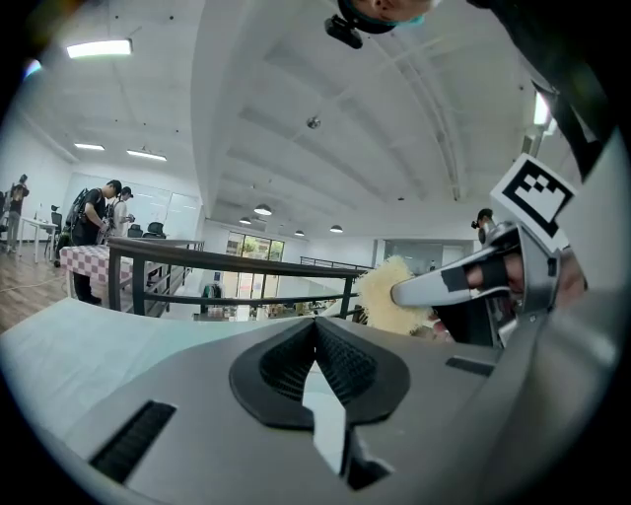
The depth of pixel [394, 203] is 5.18 m.
Along the camera's viewing axis, pixel [272, 270] is 0.82 m out.
The camera sees pixel [402, 161] at a depth of 3.02 m.
Pixel [329, 251] appears at a camera distance of 6.67 m.
Depth comparison of pixel [327, 365] and pixel [185, 292]: the farther is pixel [185, 292].
